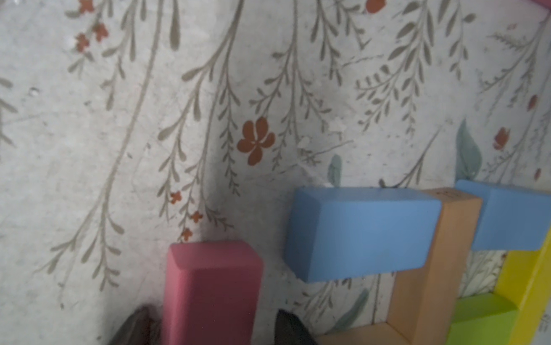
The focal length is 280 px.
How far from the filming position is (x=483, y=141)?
162 millimetres

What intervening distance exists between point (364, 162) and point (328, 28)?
5.1 centimetres

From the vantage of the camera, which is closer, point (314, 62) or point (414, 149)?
point (314, 62)

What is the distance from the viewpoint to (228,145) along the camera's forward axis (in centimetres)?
9.2

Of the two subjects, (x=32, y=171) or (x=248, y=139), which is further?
(x=248, y=139)

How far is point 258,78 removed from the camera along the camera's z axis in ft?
0.301

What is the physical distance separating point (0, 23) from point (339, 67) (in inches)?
3.97

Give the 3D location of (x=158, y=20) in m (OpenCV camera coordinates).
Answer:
(-0.032, -0.039, 0.072)

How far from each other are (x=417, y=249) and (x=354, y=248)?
0.034 metres

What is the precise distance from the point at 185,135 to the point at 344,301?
10.5 cm

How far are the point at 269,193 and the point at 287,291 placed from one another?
0.044 m

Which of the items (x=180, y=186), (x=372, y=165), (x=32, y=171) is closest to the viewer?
(x=32, y=171)

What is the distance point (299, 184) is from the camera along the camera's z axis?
0.111 meters

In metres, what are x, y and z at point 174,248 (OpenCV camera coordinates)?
(-0.033, 0.023, 0.087)

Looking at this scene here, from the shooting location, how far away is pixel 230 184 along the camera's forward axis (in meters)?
0.096

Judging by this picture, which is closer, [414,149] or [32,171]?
[32,171]

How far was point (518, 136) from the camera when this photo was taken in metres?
0.176

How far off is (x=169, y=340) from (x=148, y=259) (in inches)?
0.93

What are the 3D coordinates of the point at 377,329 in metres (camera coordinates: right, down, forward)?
(0.048, 0.072, 0.153)

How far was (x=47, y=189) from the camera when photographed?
0.066m

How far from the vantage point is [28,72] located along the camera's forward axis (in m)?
0.059

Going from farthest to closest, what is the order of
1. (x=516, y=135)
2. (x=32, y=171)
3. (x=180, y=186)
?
(x=516, y=135) → (x=180, y=186) → (x=32, y=171)

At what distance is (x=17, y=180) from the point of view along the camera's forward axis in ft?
0.204
